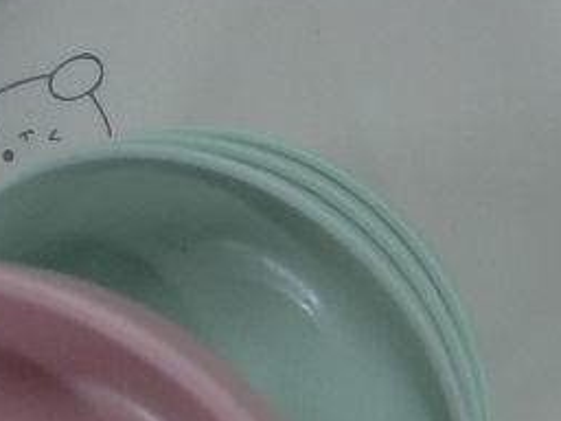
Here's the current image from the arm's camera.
Depth check: is the spot at x=557, y=325 in front of the spot at x=5, y=283 from the camera's point of view? Yes or no?
Answer:
No.
When you look at this photo, can you tell me which of the two, the spot at x=358, y=220 or the spot at x=112, y=351, is positioned farther away from the camera that took it?
Answer:
spot at x=358, y=220
Tell me the distance between the camera and the spot at x=47, y=29. (in cm) Round it. Just the number.
Answer:
30
What's the z-distance of the spot at x=537, y=413 from the camera? (in cm) Round it. Just the number.
Answer:
27
How far is the spot at x=318, y=88 from where the picture was taken? (in cm) Round it. Just the number.
Answer:
28
